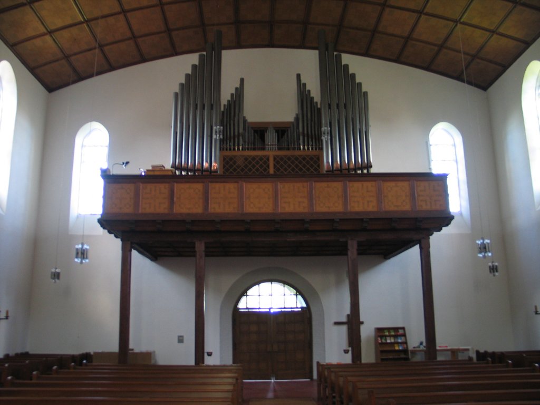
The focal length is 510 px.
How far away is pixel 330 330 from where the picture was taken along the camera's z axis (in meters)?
15.3

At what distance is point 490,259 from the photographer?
1544cm

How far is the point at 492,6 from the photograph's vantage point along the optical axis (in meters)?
13.0

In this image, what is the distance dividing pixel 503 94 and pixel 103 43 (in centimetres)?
1211

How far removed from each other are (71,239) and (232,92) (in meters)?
6.64

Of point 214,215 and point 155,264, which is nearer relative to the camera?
point 214,215

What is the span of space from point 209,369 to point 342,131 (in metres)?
7.45

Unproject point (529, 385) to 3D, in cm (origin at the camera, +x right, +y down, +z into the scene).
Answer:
(347, 245, 682)

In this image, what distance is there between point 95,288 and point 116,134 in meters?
4.77

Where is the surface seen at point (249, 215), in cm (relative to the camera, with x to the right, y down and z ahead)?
(-49, 30, 1202)

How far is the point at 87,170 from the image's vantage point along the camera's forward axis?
16078 millimetres

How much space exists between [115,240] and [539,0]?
1297 centimetres

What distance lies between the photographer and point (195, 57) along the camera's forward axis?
16609mm

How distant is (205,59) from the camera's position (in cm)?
1477

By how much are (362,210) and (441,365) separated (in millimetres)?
3963

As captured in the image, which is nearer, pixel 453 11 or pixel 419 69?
pixel 453 11

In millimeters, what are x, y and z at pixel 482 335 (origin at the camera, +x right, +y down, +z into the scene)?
(6238, 3914, 14977)

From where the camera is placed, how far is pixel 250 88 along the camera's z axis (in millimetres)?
16391

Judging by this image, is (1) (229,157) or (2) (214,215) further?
(1) (229,157)

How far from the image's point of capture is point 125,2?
13547mm

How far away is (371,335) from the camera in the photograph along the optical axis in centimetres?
1516
